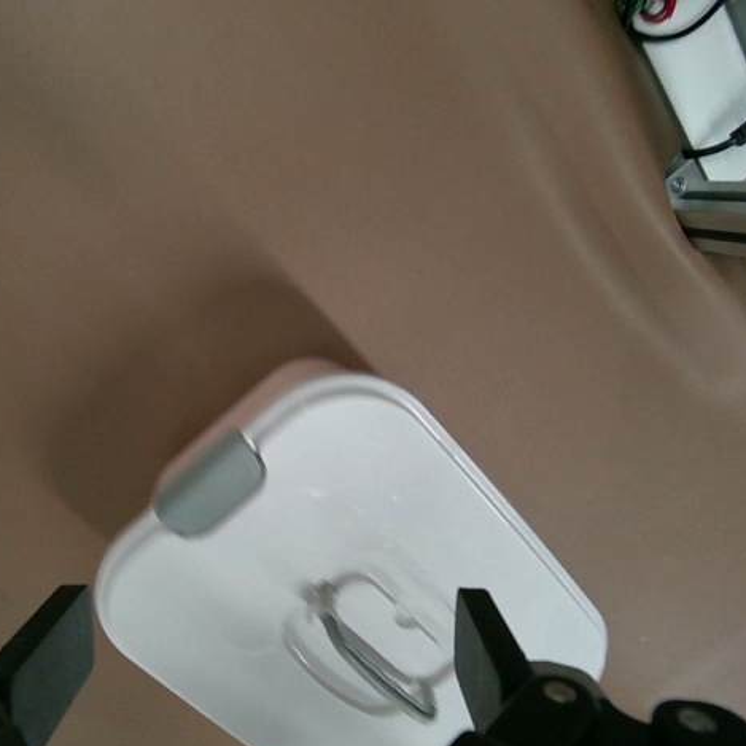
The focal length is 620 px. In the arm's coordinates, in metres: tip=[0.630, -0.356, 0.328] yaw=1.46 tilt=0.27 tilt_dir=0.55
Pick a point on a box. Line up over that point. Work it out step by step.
Box: at (355, 462)
Going straight down, the gripper lands at: (224, 345)
Offset right in the image ≈ 0.067 m
Offset up in the image ≈ -0.038 m
Image right, in the arm's axes = (cos(yaw), sin(yaw)) = (cos(1.46), sin(1.46)) = (0.111, 0.994)
Image up, in the arm's axes = (-sin(yaw), cos(yaw)) = (-0.994, 0.111)
Move = offset right · image right + offset up · image up = 0.067 · (0.111, 0.994) + (-0.038) · (-0.994, 0.111) = (0.045, 0.062) m
New position = tip + move = (0.630, -0.356) + (0.045, 0.062) = (0.675, -0.294) m
Length of the move = √(0.045² + 0.062²) = 0.077 m
Lined up already (within 0.02 m)? 0.077 ≥ 0.02, so no
